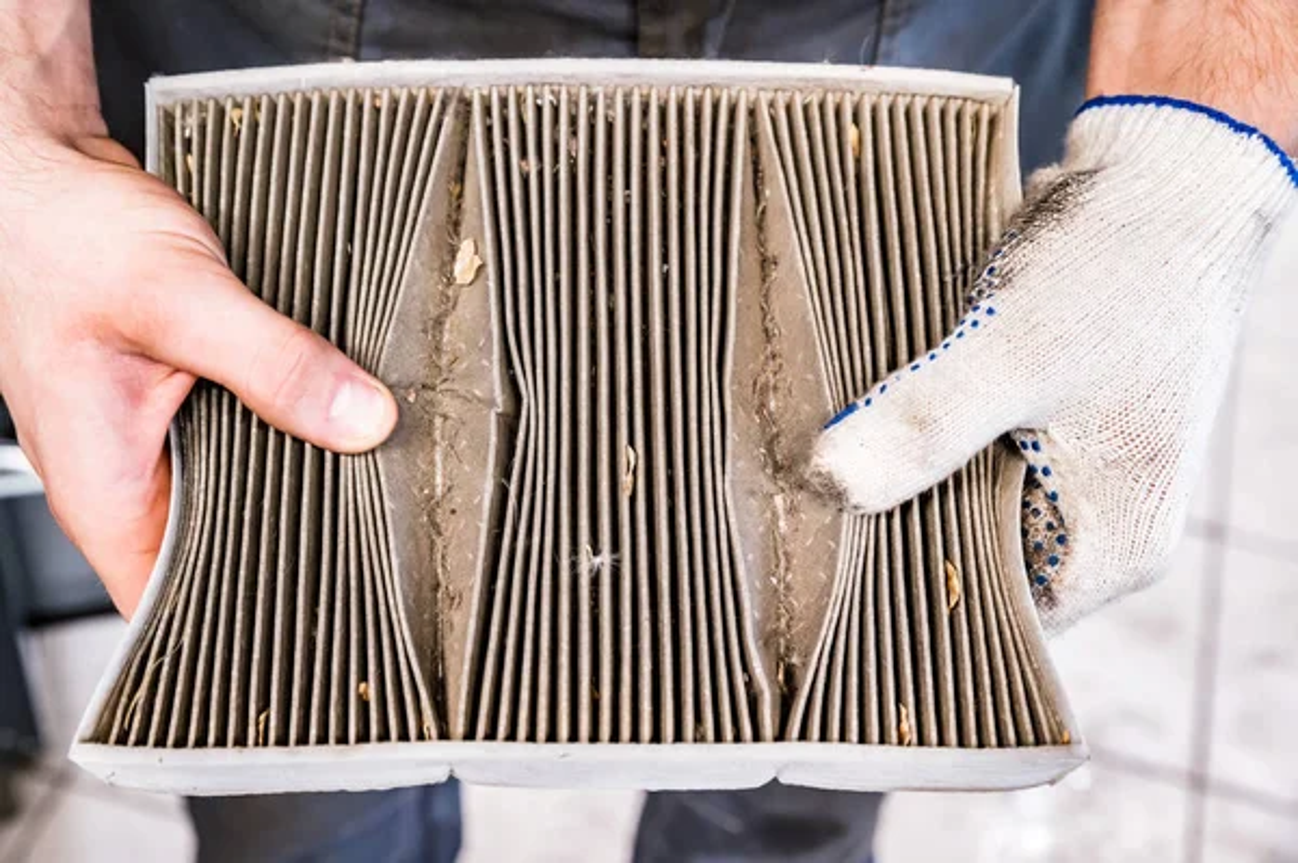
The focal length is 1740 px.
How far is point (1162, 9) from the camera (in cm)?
53.6
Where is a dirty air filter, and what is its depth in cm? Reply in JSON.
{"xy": [585, 442], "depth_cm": 46.8}
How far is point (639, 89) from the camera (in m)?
0.490
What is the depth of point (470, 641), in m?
0.452
